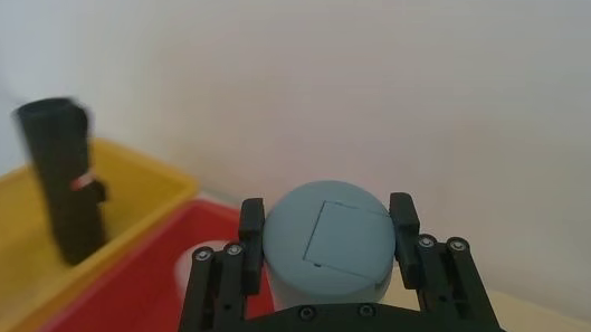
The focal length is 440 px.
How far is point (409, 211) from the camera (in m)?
0.162
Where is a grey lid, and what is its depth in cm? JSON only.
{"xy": [325, 242], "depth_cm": 15.7}
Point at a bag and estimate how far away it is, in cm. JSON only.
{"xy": [60, 180], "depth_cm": 38.2}
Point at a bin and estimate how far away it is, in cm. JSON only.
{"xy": [20, 265], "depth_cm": 42.4}
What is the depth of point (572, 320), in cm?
33.9
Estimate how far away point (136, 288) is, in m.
0.360
